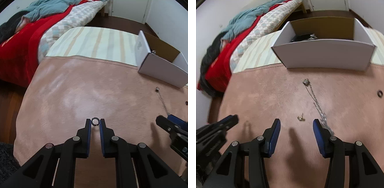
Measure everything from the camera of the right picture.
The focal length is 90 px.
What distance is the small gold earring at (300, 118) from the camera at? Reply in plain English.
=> The z-distance from the camera to the small gold earring at (300, 118) is 15 cm.
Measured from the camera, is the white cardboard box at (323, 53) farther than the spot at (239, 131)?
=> no
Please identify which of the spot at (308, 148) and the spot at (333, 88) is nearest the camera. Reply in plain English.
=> Measured from the camera, the closer of the spot at (308, 148) and the spot at (333, 88) is the spot at (308, 148).
